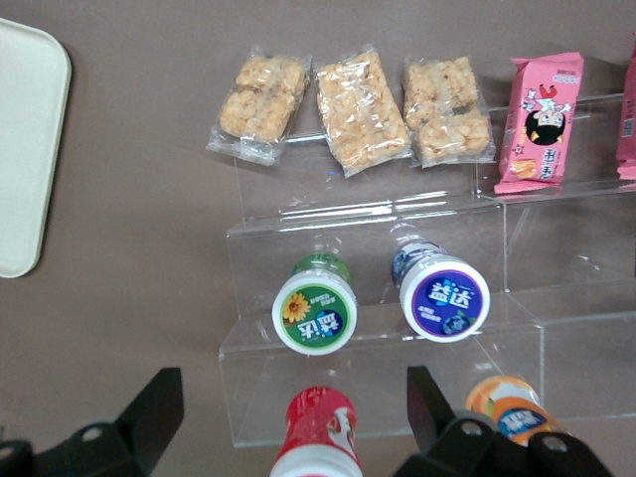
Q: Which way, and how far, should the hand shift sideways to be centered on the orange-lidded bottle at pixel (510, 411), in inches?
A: 5 inches to the right
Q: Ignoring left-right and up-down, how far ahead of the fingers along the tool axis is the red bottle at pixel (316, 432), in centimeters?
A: 7 centimeters
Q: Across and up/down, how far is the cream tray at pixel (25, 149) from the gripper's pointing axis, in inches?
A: 12 inches to the left / 5 inches up
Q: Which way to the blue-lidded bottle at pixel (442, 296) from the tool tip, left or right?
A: Right
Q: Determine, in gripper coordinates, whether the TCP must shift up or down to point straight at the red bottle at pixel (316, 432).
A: Down
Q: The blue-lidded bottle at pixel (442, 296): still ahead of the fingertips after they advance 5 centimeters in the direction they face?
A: Yes
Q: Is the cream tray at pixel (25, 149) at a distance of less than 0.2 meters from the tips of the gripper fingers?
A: No
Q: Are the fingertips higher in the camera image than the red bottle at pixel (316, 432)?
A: Yes
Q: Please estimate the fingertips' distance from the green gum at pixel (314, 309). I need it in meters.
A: 0.09 meters
